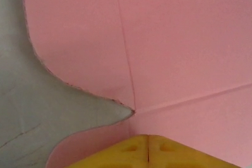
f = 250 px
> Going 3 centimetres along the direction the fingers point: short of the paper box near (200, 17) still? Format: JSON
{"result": true}
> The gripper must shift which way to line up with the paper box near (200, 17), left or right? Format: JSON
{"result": "right"}
